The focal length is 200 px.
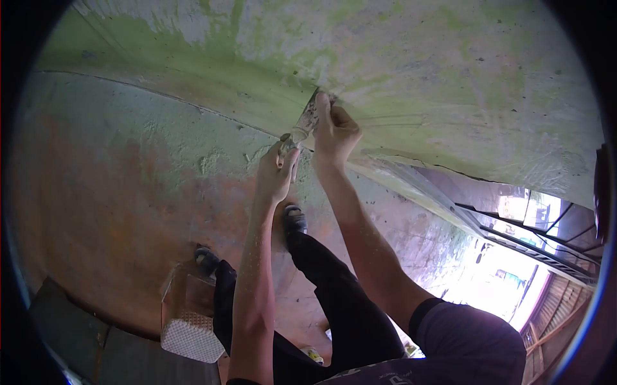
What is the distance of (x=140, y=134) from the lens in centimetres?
58.7

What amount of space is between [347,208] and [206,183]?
685 millimetres

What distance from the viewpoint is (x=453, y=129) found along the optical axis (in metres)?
0.21

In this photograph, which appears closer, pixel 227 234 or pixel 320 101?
pixel 320 101

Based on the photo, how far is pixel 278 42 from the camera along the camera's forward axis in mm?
176

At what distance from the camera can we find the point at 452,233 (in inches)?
74.12

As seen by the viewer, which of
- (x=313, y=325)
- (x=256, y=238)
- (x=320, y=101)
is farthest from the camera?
(x=313, y=325)

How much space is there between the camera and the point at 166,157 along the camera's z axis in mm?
673

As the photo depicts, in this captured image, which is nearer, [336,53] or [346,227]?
[336,53]

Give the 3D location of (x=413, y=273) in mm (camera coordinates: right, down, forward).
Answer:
(1053, 802, 1665)

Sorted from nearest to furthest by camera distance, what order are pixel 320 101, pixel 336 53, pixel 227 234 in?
pixel 336 53, pixel 320 101, pixel 227 234

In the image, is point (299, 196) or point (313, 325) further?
point (313, 325)

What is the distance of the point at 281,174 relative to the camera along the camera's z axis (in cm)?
35.8

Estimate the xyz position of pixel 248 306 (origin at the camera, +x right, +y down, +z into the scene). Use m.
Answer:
(-0.101, 0.191, 0.284)

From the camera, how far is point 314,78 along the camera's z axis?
0.25m

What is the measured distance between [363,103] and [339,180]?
128 millimetres

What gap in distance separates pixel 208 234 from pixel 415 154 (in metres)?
0.87

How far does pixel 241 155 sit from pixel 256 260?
599 mm

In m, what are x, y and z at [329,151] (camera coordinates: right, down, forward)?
(0.031, -0.063, 0.292)

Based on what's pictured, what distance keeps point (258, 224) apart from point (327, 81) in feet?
0.85

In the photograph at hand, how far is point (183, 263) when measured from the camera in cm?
75.9

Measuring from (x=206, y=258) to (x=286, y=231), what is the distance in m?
0.41

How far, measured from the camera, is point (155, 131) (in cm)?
62.5
